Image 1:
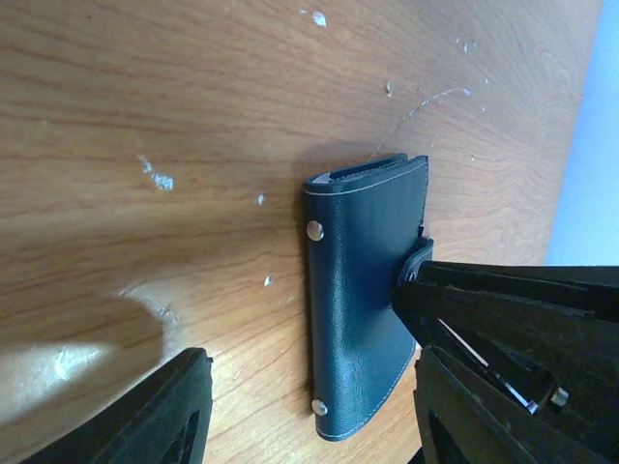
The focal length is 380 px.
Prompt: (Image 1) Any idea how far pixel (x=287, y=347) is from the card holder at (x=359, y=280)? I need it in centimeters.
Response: ~3.6cm

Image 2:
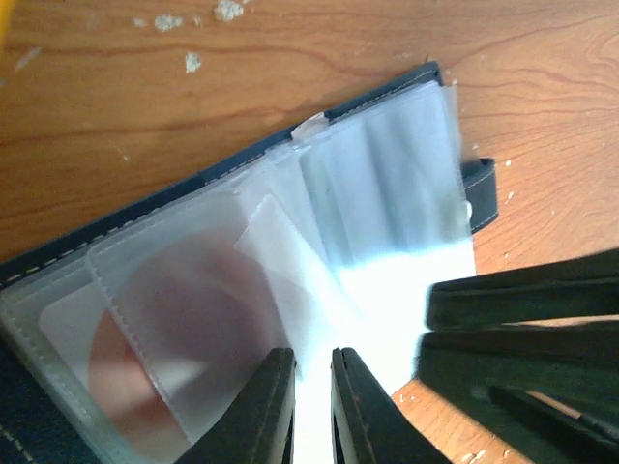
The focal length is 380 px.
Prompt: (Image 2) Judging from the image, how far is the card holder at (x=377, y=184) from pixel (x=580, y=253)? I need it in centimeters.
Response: ~25.8cm

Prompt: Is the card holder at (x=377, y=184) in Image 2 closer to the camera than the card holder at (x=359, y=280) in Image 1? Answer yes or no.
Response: yes

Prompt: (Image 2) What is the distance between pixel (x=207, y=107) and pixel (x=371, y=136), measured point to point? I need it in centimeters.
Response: ~4.7cm

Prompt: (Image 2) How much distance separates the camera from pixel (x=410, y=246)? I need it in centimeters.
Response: ~12.4cm

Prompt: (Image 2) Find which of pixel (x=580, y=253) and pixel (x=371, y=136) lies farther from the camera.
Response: pixel (x=580, y=253)

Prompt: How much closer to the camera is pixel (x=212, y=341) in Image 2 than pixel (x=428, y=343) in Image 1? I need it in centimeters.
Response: 6.0cm

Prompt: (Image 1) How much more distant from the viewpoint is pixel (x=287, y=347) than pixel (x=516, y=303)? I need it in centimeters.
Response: ~2.4cm

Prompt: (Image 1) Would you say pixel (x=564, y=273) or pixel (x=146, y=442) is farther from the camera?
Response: pixel (x=564, y=273)

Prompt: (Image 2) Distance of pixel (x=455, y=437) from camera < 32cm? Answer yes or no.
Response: yes

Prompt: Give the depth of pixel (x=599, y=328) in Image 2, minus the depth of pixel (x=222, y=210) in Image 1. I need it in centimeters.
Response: -3.8cm

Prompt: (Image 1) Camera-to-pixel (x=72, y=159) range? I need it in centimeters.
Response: ~7.5cm

